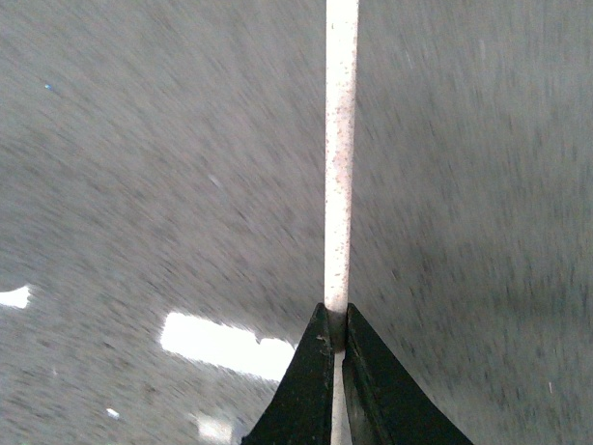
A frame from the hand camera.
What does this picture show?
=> Black gripper fingers are pinching a pale, thin stick above a dark grey speckled surface with bright reflections on it.
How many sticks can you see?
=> Just one.
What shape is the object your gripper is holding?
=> It is long, thin and straight.
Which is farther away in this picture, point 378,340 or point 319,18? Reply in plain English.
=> Of point 378,340 and point 319,18, the one farther from the camera is point 319,18.
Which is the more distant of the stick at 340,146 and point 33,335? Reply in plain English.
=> In this photo, of the stick at 340,146 and point 33,335, the more distant one is point 33,335.
